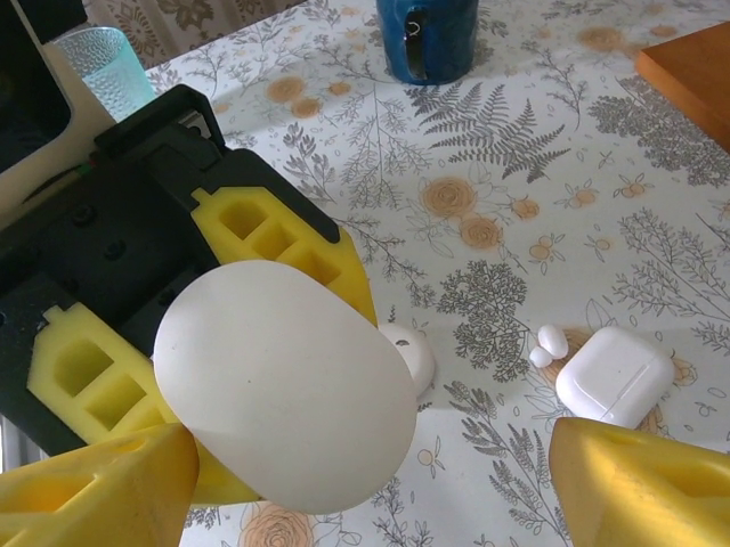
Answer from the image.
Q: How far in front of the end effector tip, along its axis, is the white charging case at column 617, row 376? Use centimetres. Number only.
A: 11.9
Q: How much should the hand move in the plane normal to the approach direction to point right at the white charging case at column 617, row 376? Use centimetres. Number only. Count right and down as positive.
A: 13.3, 7.8
